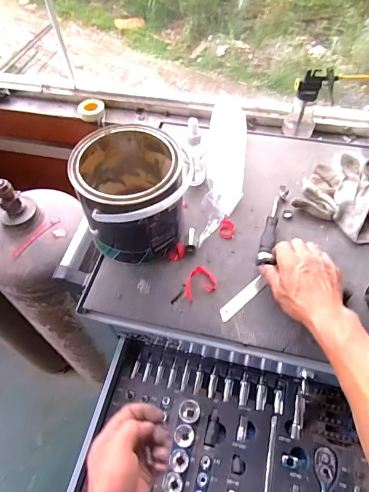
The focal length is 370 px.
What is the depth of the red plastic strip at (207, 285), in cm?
57.8
